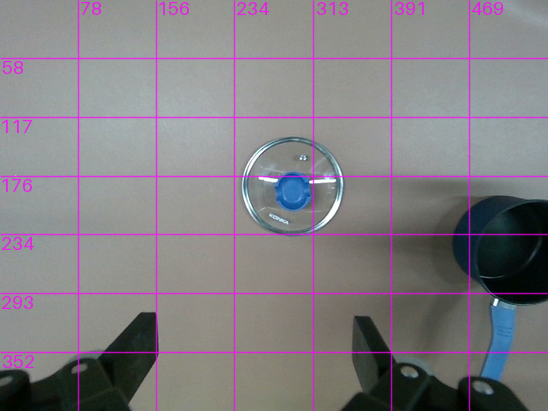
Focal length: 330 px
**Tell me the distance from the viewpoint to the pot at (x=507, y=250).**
58.4 centimeters

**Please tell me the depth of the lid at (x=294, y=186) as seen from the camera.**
52.3 centimeters

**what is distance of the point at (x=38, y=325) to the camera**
63.8 centimeters

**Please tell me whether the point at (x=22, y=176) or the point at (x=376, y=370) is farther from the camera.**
The point at (x=22, y=176)

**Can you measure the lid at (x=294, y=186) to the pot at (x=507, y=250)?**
40.1 centimeters

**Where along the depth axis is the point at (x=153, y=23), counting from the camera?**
53.8 centimeters

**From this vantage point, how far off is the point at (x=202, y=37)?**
54.1 centimeters

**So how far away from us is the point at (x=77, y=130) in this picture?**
57.1 centimeters

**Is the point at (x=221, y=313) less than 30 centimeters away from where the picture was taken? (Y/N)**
N

